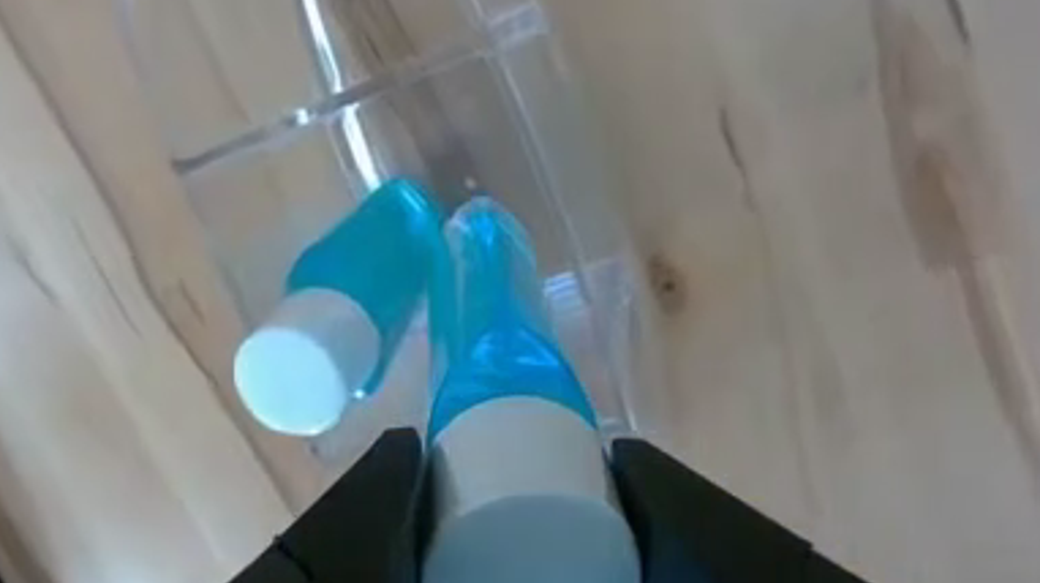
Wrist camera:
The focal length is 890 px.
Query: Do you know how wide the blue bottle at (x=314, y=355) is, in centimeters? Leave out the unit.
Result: 2.4
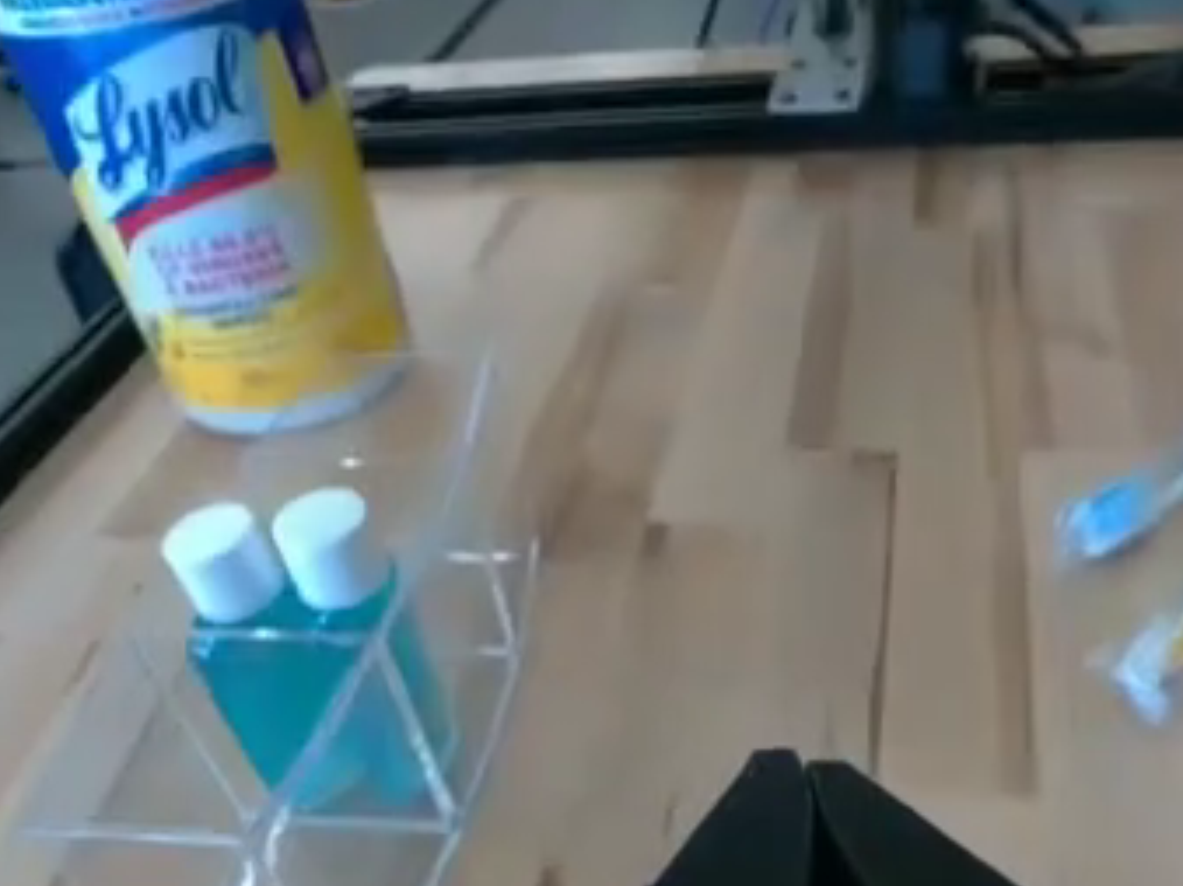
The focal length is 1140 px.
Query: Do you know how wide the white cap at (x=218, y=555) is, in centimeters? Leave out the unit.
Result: 2.2
